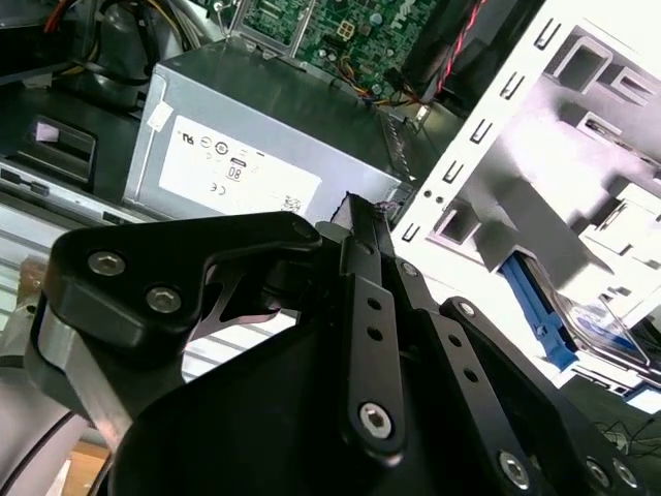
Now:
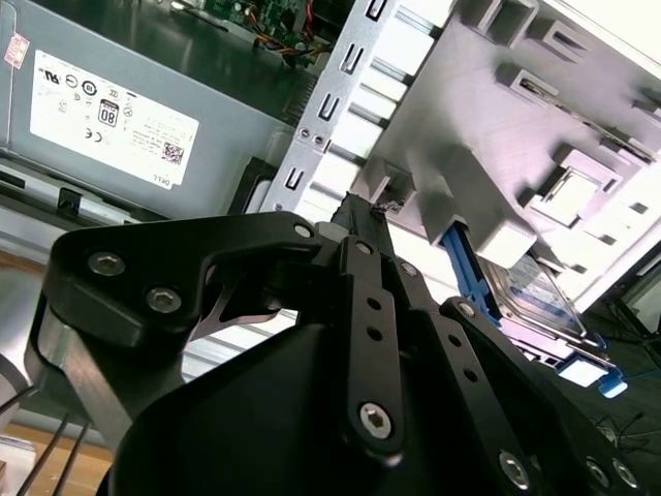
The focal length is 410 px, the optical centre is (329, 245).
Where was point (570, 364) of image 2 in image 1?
[639, 393]
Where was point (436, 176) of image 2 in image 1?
[494, 206]
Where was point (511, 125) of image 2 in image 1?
[570, 160]
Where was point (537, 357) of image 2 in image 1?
[607, 386]
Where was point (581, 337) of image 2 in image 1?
[647, 366]
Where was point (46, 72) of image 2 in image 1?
[184, 135]
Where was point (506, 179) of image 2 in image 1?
[563, 210]
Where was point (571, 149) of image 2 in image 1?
[627, 182]
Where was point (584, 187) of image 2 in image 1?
[638, 217]
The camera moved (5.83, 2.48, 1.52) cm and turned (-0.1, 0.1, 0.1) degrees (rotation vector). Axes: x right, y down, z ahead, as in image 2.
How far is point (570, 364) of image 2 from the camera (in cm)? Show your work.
Same point in image 1: (639, 393)
Lens distortion: small
Without the rotation = (639, 393) rotated by (0.1, -0.1, -0.1) degrees = (638, 391)
Parallax in x = 638 - 570 = 68 px
Pixels from centre = 638 - 329 = 309 px
Depth = (focal length × move right - pixels from centre × move ahead) / parallax = (410 × 5.83 - 309 × 1.52) / 68 = (2390.3 - 469.68) / 68 = 1920.62 / 68 = 28.2 cm
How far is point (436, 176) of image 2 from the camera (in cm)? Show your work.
Same point in image 1: (494, 206)
Lens distortion: small
Without the rotation = (494, 206) rotated by (0.1, -0.1, -0.1) degrees = (493, 205)
Parallax in x = 493 - 436 = 57 px
Pixels from centre = 493 - 329 = 164 px
Depth = (focal length × move right - pixels from centre × move ahead) / parallax = (410 × 5.83 - 164 × 1.52) / 57 = (2390.3 - 249.28) / 57 = 2141.02 / 57 = 37.6 cm
